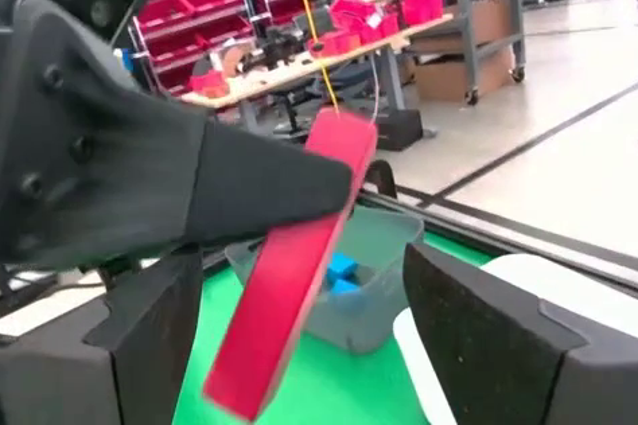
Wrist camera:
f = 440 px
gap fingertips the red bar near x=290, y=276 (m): 0.006
